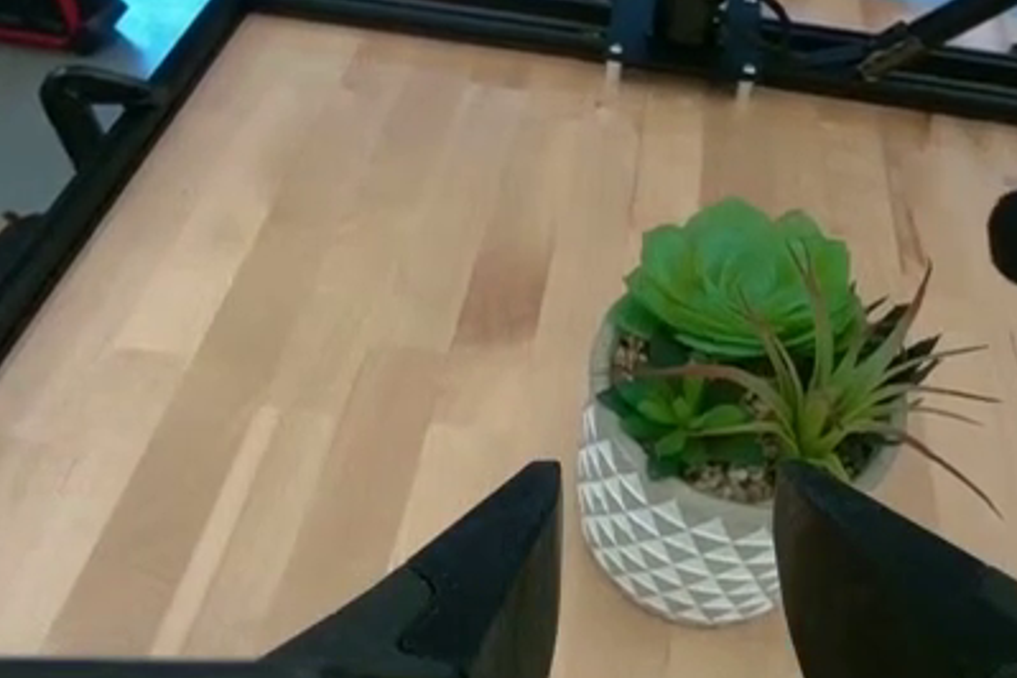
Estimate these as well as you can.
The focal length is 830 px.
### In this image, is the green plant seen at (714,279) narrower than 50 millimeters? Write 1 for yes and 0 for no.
0

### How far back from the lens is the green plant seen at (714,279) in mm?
329

